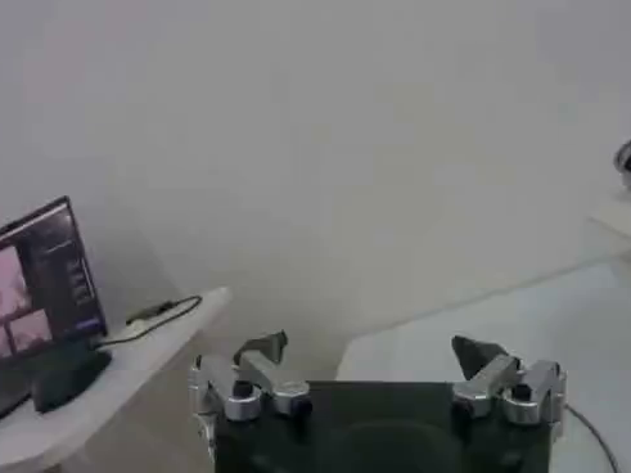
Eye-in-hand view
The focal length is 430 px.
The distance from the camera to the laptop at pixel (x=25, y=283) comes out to 0.808 m.
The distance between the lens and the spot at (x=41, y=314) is 0.800 m.
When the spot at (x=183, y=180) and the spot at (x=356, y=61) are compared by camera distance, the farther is the spot at (x=183, y=180).
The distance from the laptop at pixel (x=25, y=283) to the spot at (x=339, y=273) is 0.572 m.
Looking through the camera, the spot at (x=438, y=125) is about 0.653 m away.
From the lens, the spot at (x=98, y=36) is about 0.754 m away.
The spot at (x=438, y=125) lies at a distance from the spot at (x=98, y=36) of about 0.598 m.
